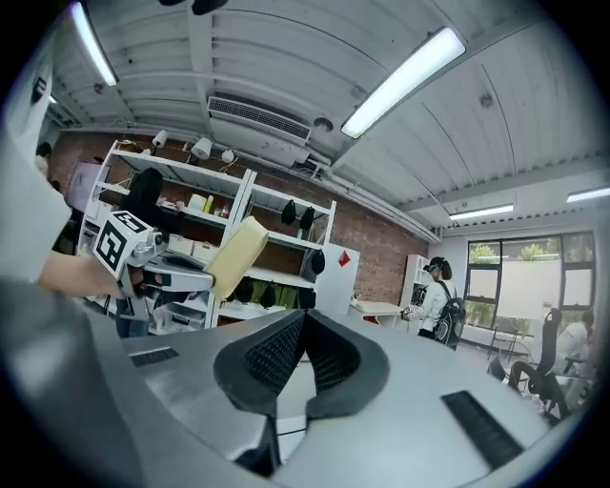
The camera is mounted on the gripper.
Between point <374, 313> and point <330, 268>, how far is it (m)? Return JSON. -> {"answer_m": 1.13}
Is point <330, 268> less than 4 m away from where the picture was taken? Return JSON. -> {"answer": true}
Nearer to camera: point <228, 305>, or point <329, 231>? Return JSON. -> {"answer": "point <228, 305>"}
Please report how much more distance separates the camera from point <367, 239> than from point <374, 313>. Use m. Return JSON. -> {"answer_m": 0.83}
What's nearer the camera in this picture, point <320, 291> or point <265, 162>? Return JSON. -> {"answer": "point <320, 291>"}
